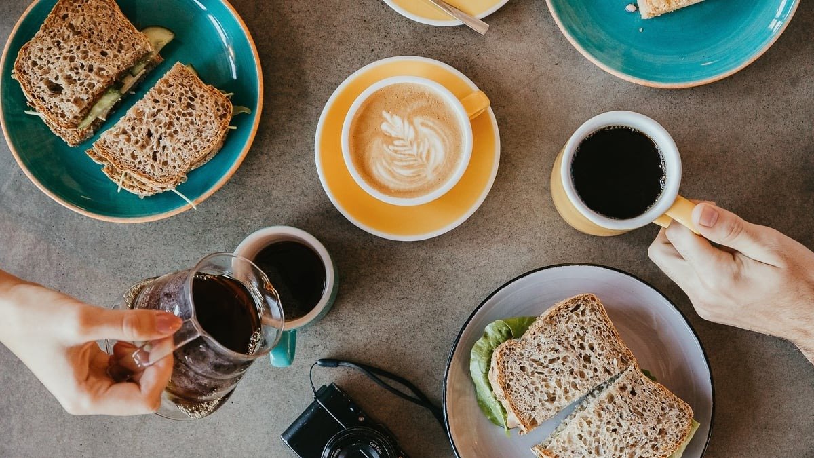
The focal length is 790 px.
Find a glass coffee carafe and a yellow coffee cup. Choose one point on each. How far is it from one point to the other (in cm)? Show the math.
Glass coffee carafe: at (207, 331), depth ≈ 53.8 cm
Yellow coffee cup: at (602, 222), depth ≈ 62.0 cm
Gap in the image plane ≈ 29.8 cm
Depth gap = 62.0 − 53.8 = 8.2 cm
Distance = √(gap in the image plane² + depth gap²) = √(29.8² + 8.2²) = 30.9 cm
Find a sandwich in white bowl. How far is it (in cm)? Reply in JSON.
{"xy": [582, 377], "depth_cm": 62.9}
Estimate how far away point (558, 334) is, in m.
0.634
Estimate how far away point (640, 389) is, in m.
0.627
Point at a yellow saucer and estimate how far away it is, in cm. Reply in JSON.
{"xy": [398, 214], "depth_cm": 66.1}
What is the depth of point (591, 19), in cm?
65.0
